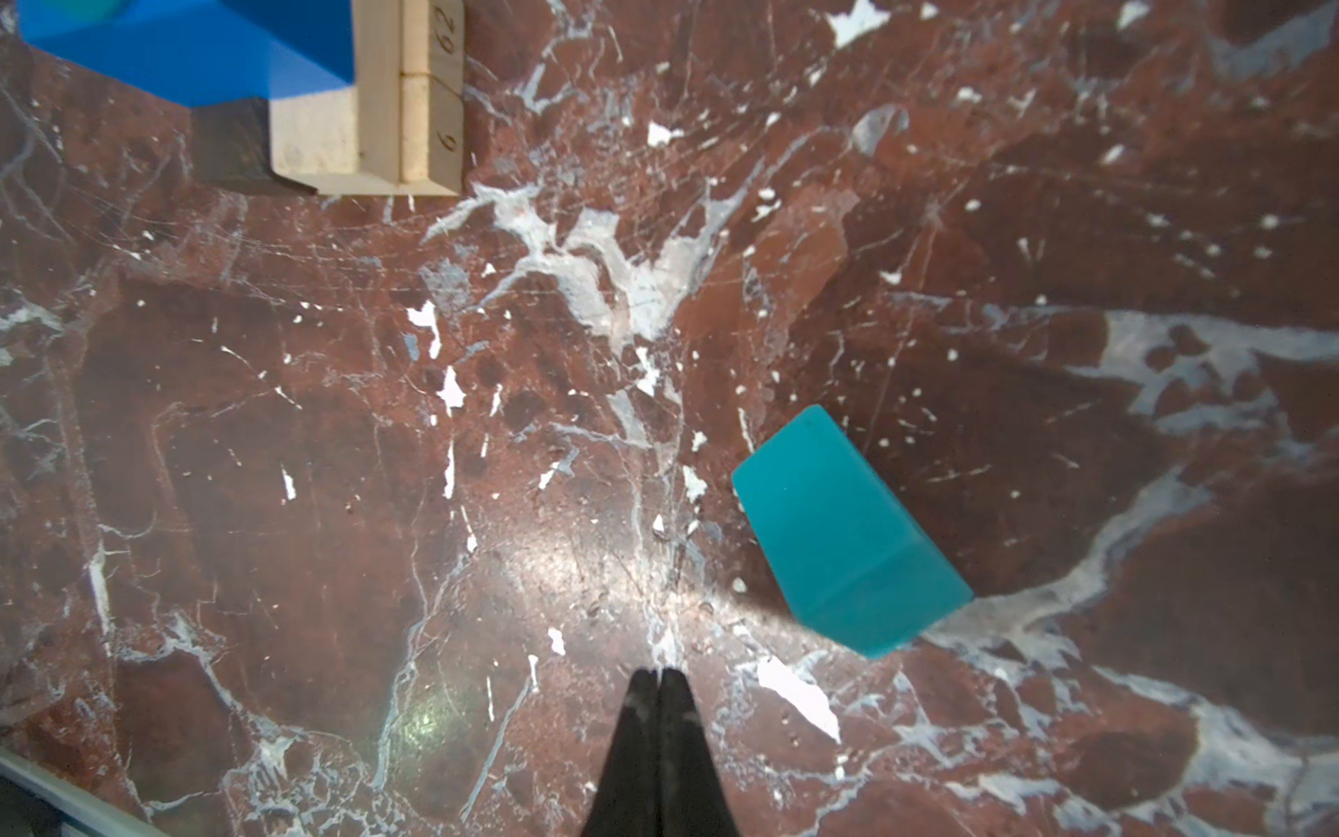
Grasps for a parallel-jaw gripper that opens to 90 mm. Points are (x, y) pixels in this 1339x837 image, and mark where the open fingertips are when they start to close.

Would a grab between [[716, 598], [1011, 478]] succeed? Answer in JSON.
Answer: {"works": true}

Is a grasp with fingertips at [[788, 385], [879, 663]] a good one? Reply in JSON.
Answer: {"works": false, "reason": "slips"}

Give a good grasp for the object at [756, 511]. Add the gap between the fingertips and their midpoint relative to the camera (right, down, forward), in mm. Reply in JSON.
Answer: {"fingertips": [[764, 604], [946, 474]], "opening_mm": 53, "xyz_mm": [48, 28, 115]}

